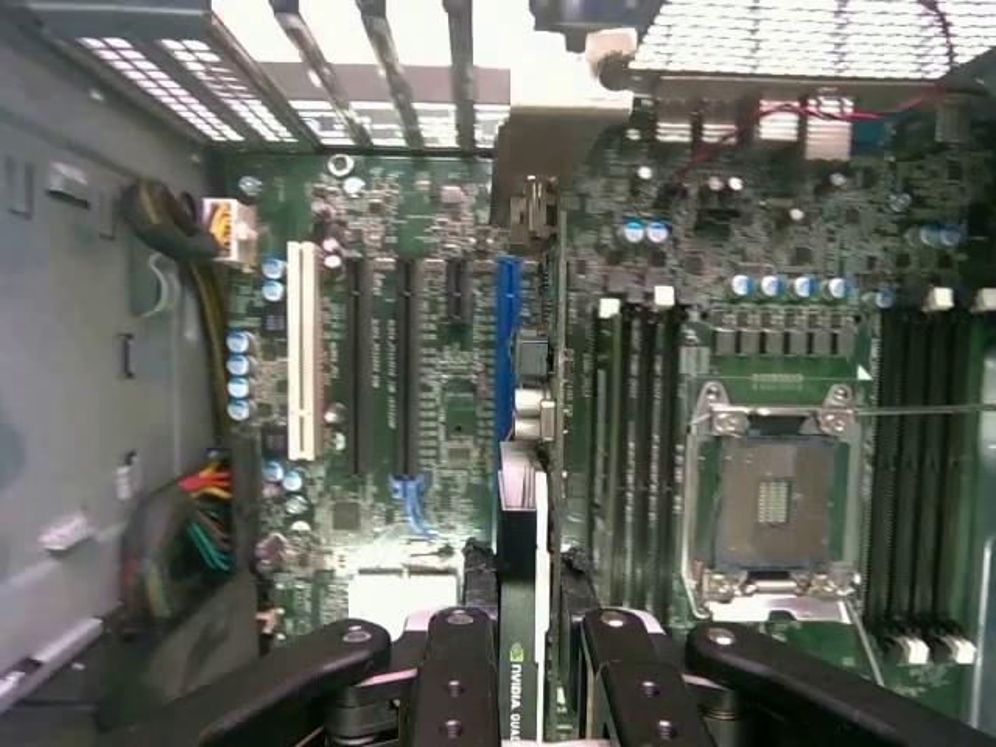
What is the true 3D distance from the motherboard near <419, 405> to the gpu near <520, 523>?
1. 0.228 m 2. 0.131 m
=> 2.
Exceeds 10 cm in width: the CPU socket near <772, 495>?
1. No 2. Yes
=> 1.
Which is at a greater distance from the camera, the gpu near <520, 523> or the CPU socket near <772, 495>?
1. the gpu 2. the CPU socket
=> 2.
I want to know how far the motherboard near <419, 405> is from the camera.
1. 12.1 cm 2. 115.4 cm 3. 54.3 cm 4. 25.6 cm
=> 4.
